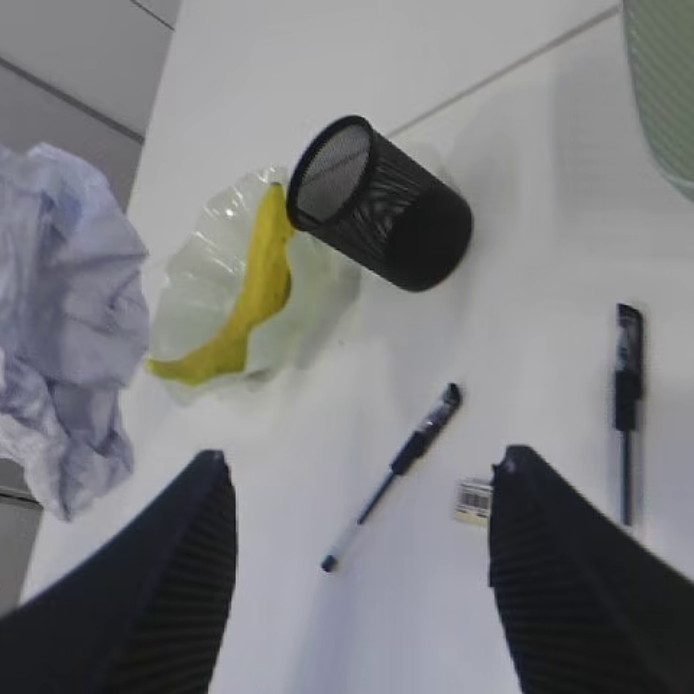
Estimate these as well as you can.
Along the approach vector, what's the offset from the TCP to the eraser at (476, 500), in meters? approximately 0.225m
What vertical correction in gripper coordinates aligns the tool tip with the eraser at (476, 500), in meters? down: 0.189m
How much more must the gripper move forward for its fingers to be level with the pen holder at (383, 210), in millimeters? approximately 334mm
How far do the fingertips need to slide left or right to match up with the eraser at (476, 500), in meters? right: 0.071m
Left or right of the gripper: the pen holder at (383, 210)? right
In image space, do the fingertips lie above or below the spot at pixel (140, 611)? above
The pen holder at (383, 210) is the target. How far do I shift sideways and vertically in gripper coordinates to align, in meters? right: 0.023m / down: 0.049m
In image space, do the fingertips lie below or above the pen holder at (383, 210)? below
